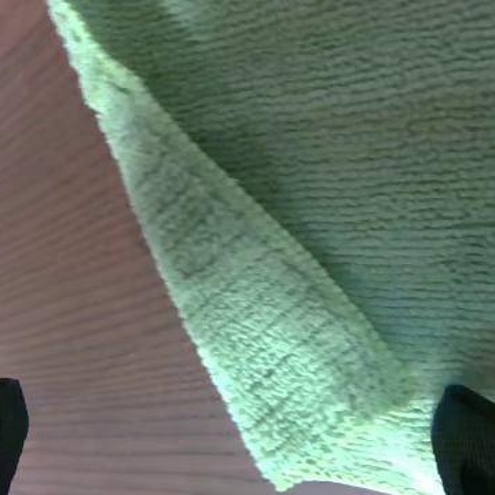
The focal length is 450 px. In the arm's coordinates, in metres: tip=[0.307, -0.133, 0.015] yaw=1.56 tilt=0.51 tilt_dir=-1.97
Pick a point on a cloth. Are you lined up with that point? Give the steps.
Cloth: pixel (389, 153)
Spot straight below the gripper: (251, 373)
Error right in the image ≈ 0.024 m
Error up in the image ≈ 0.052 m
Image right, in the arm's axes = (cos(yaw), sin(yaw)) = (cos(1.56), sin(1.56)) = (0.011, 1.000)
Image up, in the arm's axes = (-sin(yaw), cos(yaw)) = (-1.000, 0.011)
Move = error right × image right + error up × image up = 0.024 × (0.011, 1.000) + 0.052 × (-1.000, 0.011) = (-0.052, 0.025) m
New position = tip + move = (0.307, -0.133) + (-0.052, 0.025) = (0.255, -0.108) m
Distance to move = √((-0.052)² + 0.025²) = 0.058 m
Lined up (within 0.02 m)? 0.058 ≥ 0.02, so no
